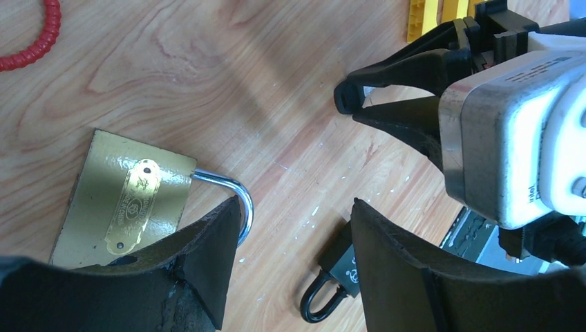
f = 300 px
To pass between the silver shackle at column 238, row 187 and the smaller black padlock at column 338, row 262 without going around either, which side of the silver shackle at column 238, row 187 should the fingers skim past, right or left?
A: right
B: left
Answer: A
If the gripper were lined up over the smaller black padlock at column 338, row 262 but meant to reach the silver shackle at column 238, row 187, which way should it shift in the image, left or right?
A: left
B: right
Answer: A
